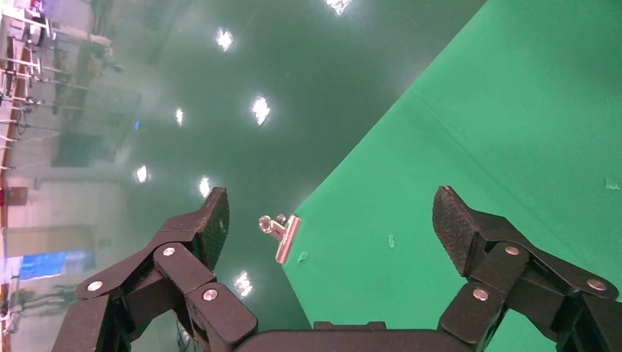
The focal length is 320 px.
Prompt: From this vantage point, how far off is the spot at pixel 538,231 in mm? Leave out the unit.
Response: 269

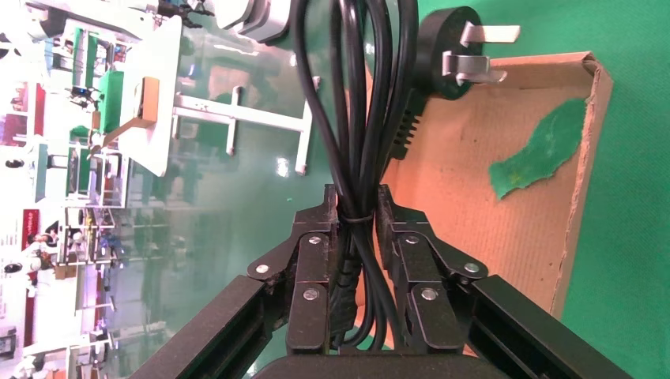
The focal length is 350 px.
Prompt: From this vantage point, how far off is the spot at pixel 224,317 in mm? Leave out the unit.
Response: 87

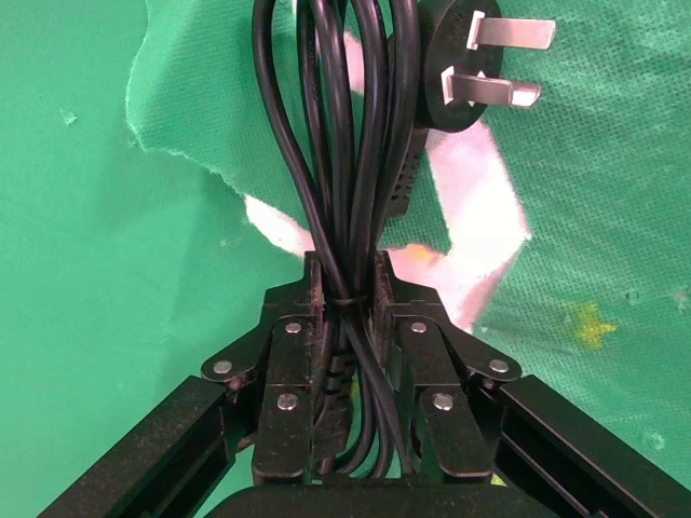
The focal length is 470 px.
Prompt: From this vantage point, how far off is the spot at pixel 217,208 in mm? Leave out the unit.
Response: 189

